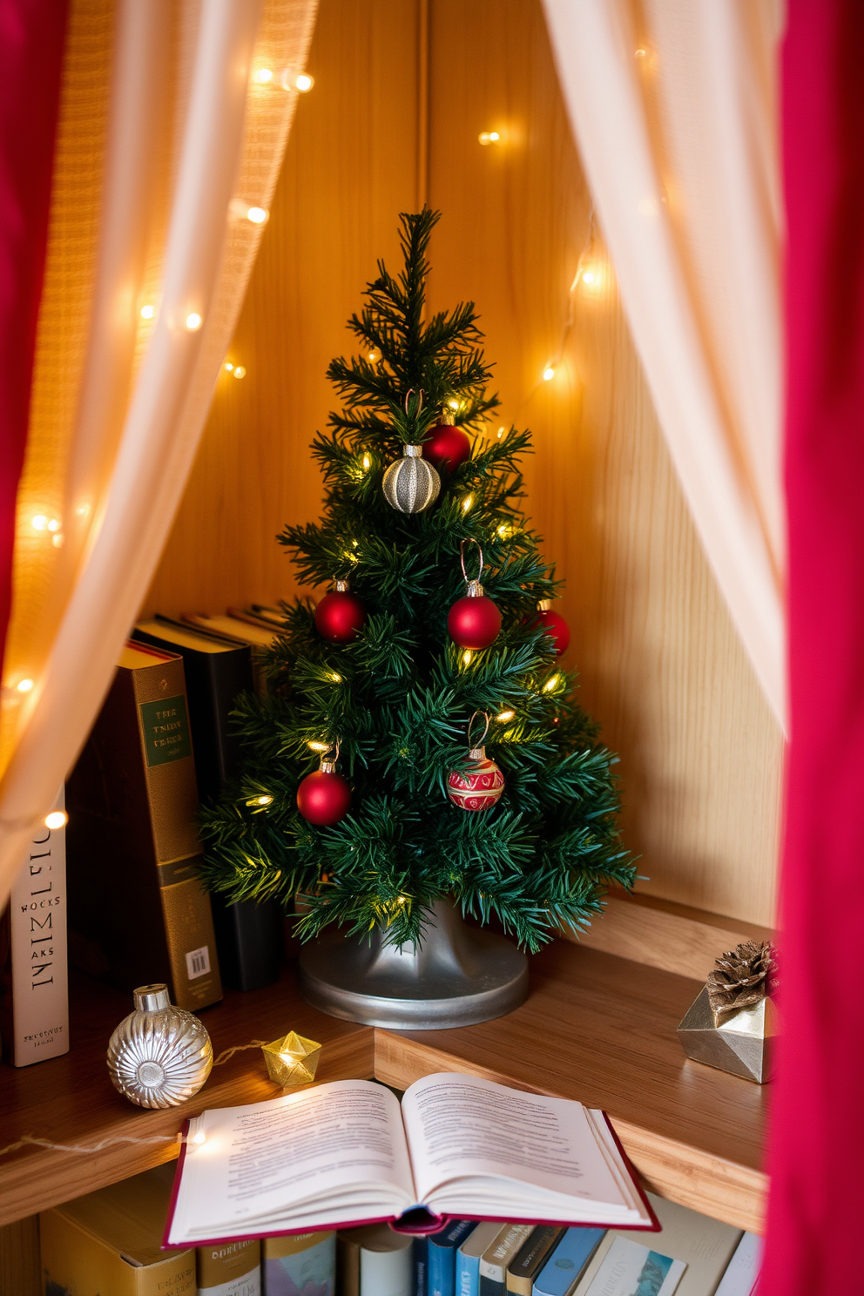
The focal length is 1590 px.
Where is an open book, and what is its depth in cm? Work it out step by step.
Position in the image: (398, 1161)
Edge pixels: (177, 1173), (624, 1157)
Span in the image = √((624 - 177)² + (1173 - 1157)²) = 447 px
Actual span ≈ 26.5 cm
Depth = focal length · actual span / span in the image = 1590 · 26.5 / 447 = 94.3 cm
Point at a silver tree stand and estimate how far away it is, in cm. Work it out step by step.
Position in the image: (416, 977)
Edge pixels: (300, 980), (528, 972)
Span in the image = √((528 - 300)² + (980 - 972)²) = 228 px
Actual span ≈ 15.9 cm
Depth = focal length · actual span / span in the image = 1590 · 15.9 / 228 = 110.9 cm
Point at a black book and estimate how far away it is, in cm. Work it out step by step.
Position in the image: (212, 769)
Edge pixels: (192, 626), (257, 989)
Span in the image = √((257 - 192)² + (989 - 626)²) = 369 px
Actual span ≈ 26.2 cm
Depth = focal length · actual span / span in the image = 1590 · 26.2 / 369 = 112.9 cm
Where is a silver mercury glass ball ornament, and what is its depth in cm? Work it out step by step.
Position in the image: (158, 1051)
Edge pixels: (156, 985), (162, 1106)
Span in the image = √((162 - 156)² + (1106 - 985)²) = 121 px
Actual span ≈ 7.5 cm
Depth = focal length · actual span / span in the image = 1590 · 7.5 / 121 = 98.6 cm
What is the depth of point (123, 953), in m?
1.11
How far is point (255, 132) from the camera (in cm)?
83.7
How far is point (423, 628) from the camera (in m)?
1.10
